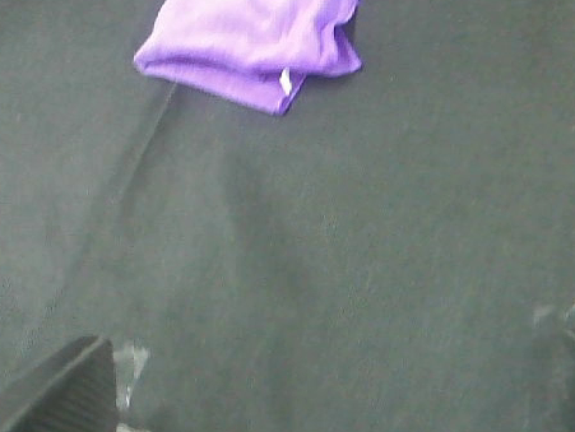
How far is pixel (372, 320) from where the picture was taken? (in millimetres) Roughly is fine. Reply in plain English.
Depth: 412 mm.
How far back from the lens is pixel (546, 218)? (in millimetres) Roughly is fine. Reply in plain English.
About 420 mm.
What's the z-distance of pixel (309, 219) from the camera? (in millimetres) Roughly is fine. Reply in plain English.
451 mm from the camera.
